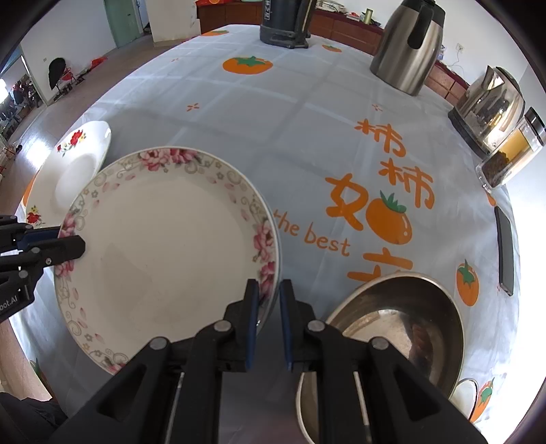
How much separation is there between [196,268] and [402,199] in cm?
21.4

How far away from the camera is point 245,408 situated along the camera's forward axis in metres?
0.12

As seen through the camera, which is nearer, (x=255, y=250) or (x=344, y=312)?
(x=344, y=312)

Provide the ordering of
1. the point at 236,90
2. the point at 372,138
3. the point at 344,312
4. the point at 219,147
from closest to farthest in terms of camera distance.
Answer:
the point at 344,312 → the point at 219,147 → the point at 372,138 → the point at 236,90

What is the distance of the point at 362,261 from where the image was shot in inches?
6.51

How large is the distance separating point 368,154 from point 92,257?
300 millimetres

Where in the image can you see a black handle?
(419,27)

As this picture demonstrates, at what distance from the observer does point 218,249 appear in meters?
0.15

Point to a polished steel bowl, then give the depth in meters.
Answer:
(405,328), 0.118 meters

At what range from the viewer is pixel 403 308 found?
0.384ft

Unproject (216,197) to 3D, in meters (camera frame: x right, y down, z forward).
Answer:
(-0.039, -0.028, 0.155)

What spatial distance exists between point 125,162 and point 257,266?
13.7 cm

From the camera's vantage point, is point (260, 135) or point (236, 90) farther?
point (236, 90)

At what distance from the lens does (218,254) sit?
14.6 centimetres

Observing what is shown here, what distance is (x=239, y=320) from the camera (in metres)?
0.08

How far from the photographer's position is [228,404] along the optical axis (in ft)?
0.39

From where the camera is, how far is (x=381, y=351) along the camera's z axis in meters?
0.06

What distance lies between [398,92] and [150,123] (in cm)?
46.2

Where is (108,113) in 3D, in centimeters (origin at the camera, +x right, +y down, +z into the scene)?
(-27.1, -20.5, 23.5)
